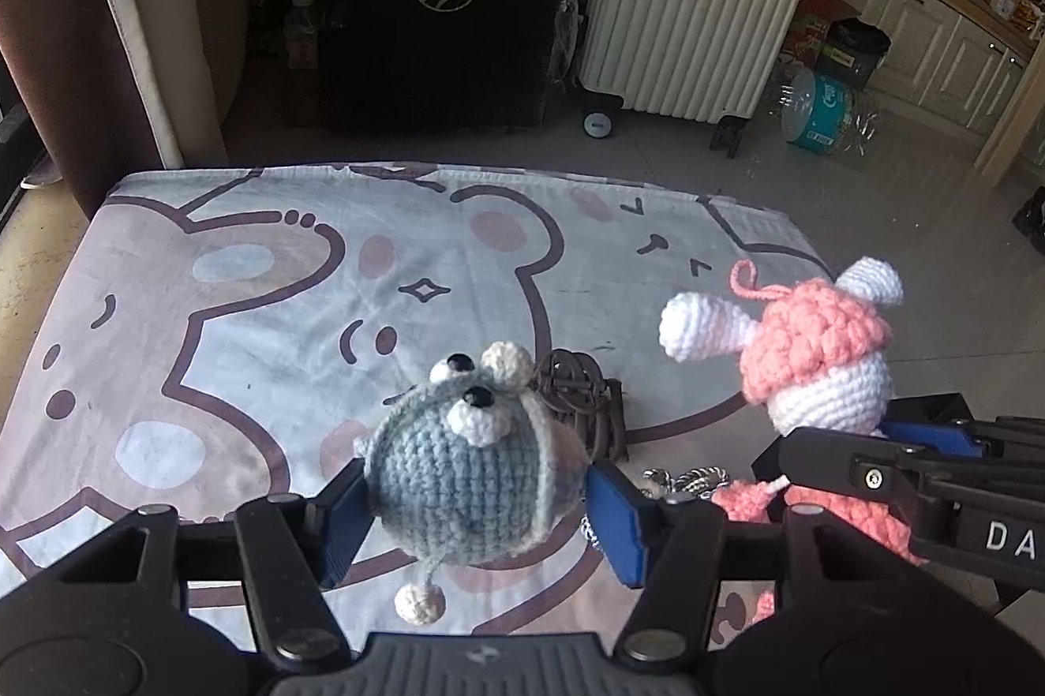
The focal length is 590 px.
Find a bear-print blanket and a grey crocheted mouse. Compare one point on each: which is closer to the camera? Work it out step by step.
Bear-print blanket: at (235, 323), depth ≈ 39.1 cm
Grey crocheted mouse: at (472, 473), depth ≈ 13.3 cm
Compare the depths: 13.3 < 39.1
Closer: grey crocheted mouse
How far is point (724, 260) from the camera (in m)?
0.514
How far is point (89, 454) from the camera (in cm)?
31.2
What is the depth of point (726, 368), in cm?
42.6
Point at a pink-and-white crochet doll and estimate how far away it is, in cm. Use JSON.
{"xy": [814, 363], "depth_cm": 15.8}
